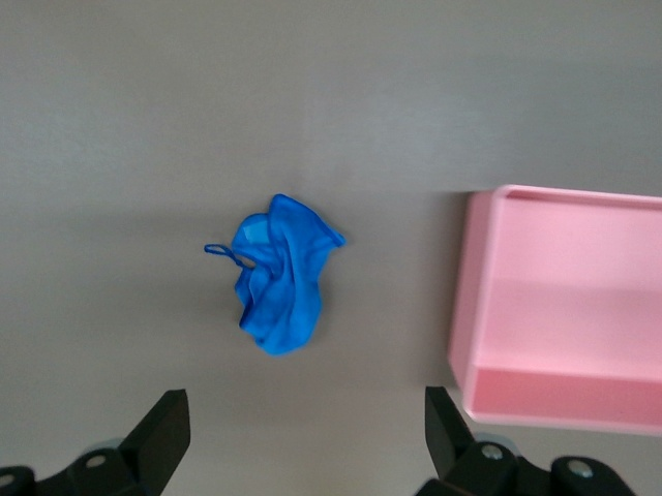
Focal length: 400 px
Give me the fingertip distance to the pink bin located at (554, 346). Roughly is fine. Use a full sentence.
Measured at the fingertips, my distance to the pink bin located at (554, 346) is 17 inches.
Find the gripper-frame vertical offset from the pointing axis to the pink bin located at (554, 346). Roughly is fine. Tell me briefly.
The gripper should go 4 inches down.
